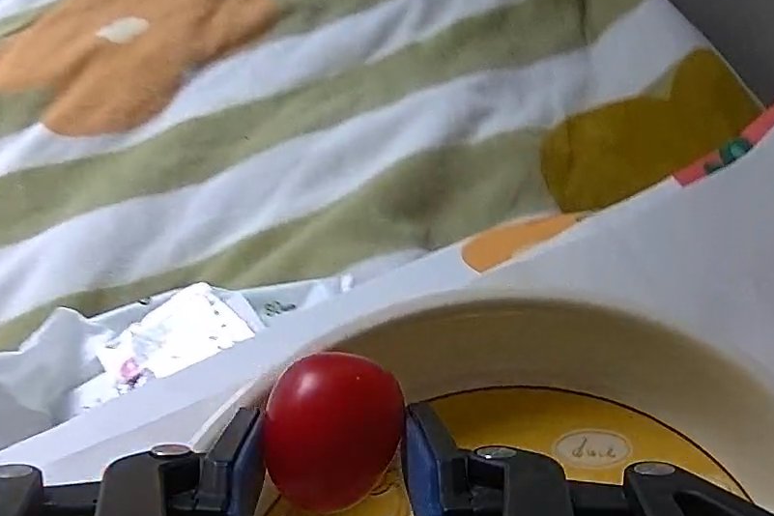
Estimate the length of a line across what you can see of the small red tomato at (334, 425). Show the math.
Real size ≈ 3.2 cm
Endpoints: (334, 352), (334, 511)
Apparent size = 511 − 352 = 159 px
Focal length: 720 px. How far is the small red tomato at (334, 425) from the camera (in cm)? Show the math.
Depth = focal length × real size ÷ apparent size = 720 × 3.2 ÷ 159 = 14.5 cm
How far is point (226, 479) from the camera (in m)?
0.111
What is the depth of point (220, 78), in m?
0.588
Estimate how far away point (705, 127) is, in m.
0.488
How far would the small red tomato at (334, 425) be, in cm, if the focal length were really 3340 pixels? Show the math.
Depth = focal length × real size ÷ apparent size = 3340 × 3.2 ÷ 159 = 67.2 cm
